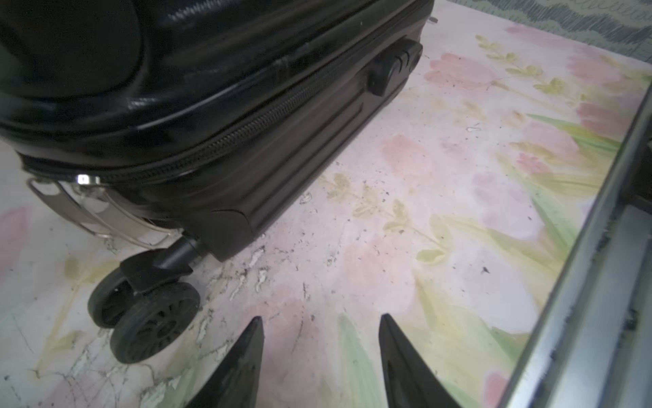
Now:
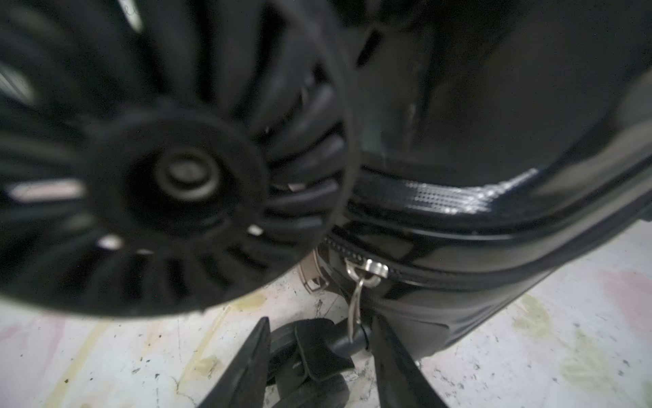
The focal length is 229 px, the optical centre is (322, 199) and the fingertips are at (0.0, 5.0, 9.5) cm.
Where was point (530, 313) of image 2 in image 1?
[338, 185]
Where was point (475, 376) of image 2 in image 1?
[301, 240]
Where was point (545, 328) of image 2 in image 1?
[346, 191]
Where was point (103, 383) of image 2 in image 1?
out of view
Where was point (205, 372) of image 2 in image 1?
[67, 346]
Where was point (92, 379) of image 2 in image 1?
out of view
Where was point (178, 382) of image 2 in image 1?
[37, 369]
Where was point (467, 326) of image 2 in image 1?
[261, 206]
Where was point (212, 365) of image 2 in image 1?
[73, 338]
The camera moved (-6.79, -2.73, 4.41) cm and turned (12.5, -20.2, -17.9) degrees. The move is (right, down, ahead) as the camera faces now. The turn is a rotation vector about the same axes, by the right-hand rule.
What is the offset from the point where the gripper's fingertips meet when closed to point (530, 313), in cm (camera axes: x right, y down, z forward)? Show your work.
Match in image 1: (338, 185)
Lens distortion: small
With the camera's turn undone = (338, 185) rotated by (-12.5, 20.2, 17.9) degrees = (420, 256)
Shift in x = 420 - 530 = -110 px
Pixels from centre = 420 - 322 = 98 px
Depth = (focal length × move right - pixels from centre × move ahead) / shift = (229 × (-6.79) - 98 × 4.41) / (-110) = (-1554.91 - 432.18) / (-110) = -1987.09 / (-110) = 18.1 cm
Right of the camera ≈ 16.6 cm
Down from the camera ≈ 8.5 cm
From the fingertips = (right, down, depth) - fingertips = (16.6, 8.5, 18.1) - (0.0, 5.0, 9.5) = (16.6, 3.5, 8.6) cm
If I closed now, would that point be between the fingertips? no
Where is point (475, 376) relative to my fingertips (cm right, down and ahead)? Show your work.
Match in image 1: (301, 240)
Lens distortion: small
With the camera's turn undone = (301, 240) rotated by (-12.5, 20.2, 17.9) degrees = (362, 300)
Shift in x = 362 - 475 = -113 px
Pixels from centre = 362 - 322 = 40 px
Depth = (focal length × move right - pixels from centre × move ahead) / shift = (229 × (-6.79) - 40 × 4.41) / (-113) = (-1554.91 - 176.4) / (-113) = -1731.31 / (-113) = 15.3 cm
Right of the camera ≈ 10.3 cm
Down from the camera ≈ 11.1 cm
From the fingertips = (right, down, depth) - fingertips = (10.3, 11.1, 15.3) - (0.0, 5.0, 9.5) = (10.3, 6.1, 5.8) cm
If I closed now, would that point be between the fingertips? no
